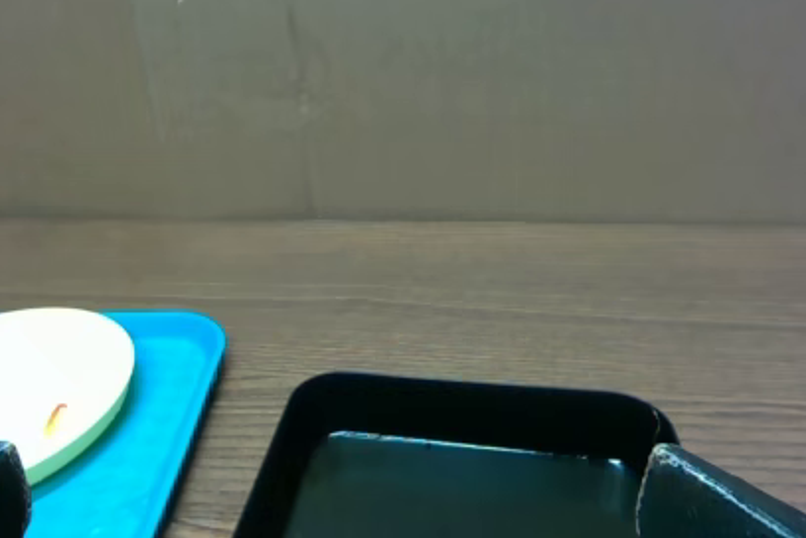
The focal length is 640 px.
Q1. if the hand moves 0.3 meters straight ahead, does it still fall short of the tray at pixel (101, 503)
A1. no

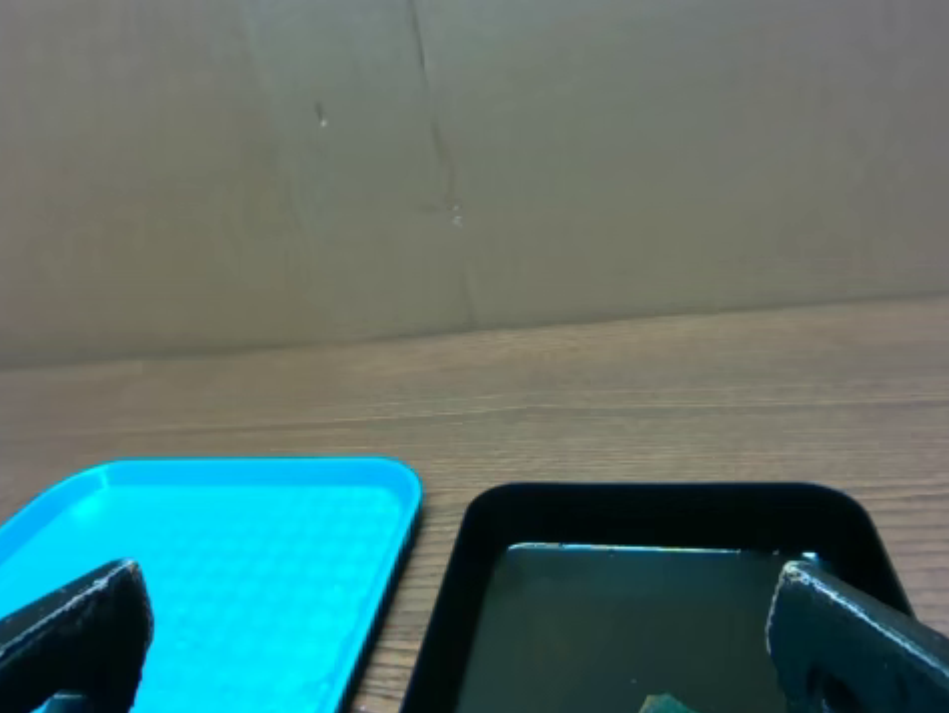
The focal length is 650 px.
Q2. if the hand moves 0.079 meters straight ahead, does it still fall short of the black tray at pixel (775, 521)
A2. yes

